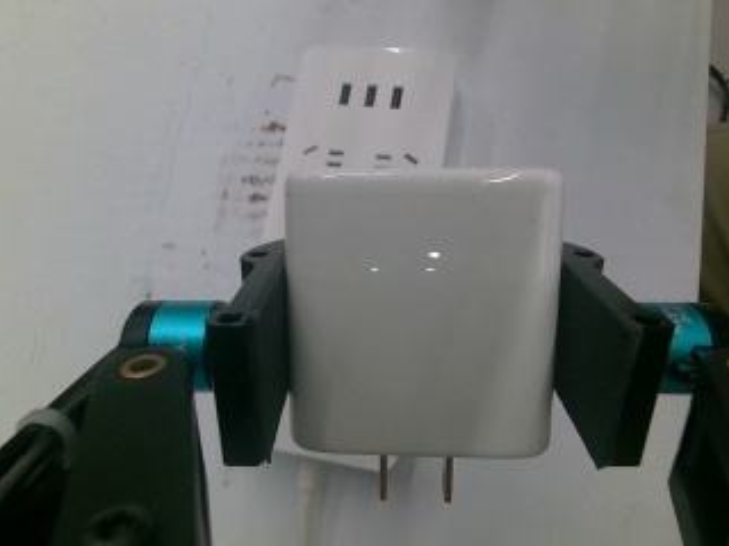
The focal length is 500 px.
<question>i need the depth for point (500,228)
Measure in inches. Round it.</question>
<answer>3 inches.</answer>
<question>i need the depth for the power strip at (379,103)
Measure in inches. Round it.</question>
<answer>10 inches.</answer>
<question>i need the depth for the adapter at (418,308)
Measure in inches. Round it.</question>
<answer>3 inches.</answer>
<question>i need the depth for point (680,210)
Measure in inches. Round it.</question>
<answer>10 inches.</answer>
